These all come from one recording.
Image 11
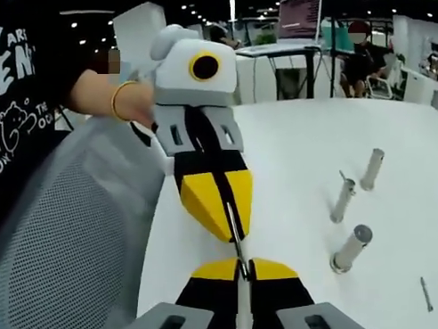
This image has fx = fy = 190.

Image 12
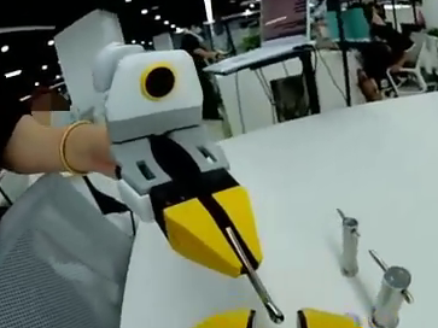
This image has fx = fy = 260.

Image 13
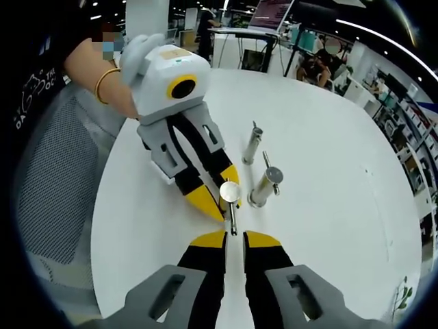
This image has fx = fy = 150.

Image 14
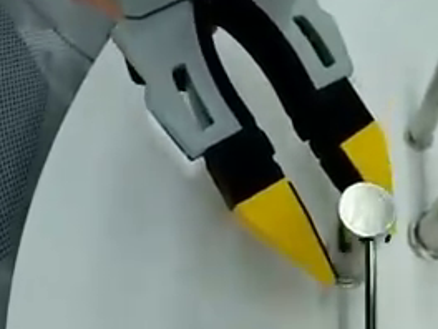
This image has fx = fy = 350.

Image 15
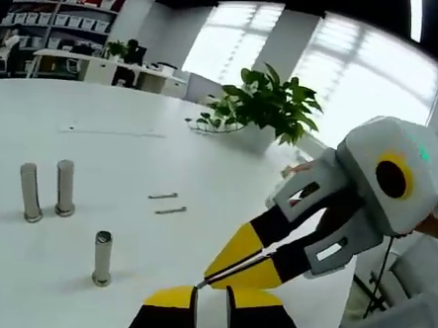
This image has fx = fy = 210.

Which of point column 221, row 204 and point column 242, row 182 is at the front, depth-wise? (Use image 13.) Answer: Point column 221, row 204
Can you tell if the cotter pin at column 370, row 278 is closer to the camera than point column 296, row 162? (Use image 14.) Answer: Yes
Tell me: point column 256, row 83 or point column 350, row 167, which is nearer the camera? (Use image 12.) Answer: Point column 350, row 167
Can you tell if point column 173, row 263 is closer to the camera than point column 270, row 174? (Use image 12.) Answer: Yes
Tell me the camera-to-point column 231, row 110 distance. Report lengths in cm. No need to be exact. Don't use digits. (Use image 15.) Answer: Seventy-nine centimetres
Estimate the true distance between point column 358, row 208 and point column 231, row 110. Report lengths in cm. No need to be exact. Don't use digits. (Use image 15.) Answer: Seventy centimetres
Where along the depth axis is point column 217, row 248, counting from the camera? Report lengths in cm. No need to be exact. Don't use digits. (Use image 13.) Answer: Eight centimetres
